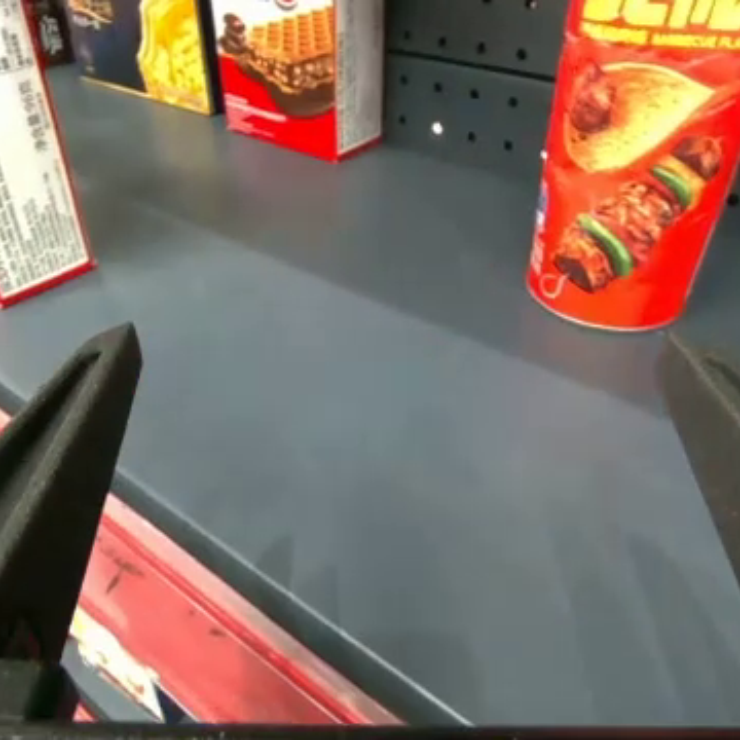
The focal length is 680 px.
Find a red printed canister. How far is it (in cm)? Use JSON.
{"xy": [646, 165], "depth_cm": 26.0}
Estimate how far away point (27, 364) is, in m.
0.286
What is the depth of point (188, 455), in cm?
25.1
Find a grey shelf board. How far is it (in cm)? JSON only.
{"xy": [379, 494], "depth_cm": 23.7}
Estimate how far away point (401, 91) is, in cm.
44.9
